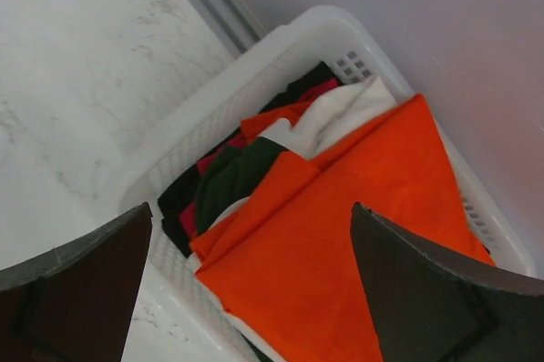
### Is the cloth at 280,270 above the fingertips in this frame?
No

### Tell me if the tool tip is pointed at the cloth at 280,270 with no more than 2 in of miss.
No

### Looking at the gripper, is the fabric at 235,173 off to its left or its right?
Left

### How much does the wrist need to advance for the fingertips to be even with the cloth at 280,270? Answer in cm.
2.3 cm

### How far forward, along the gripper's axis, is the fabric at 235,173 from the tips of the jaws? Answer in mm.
93 mm

